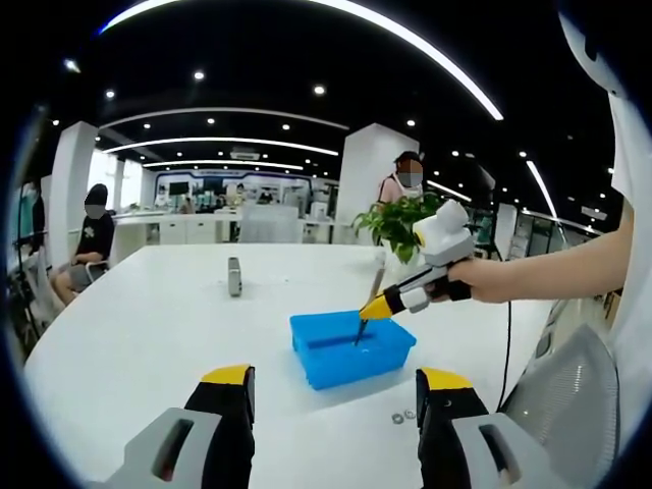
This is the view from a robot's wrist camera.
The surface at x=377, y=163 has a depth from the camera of 288 centimeters.
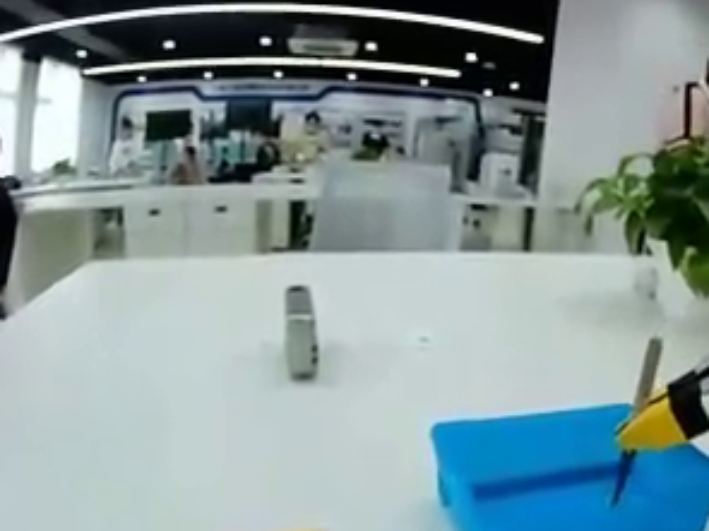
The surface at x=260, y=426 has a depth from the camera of 43 centimeters.
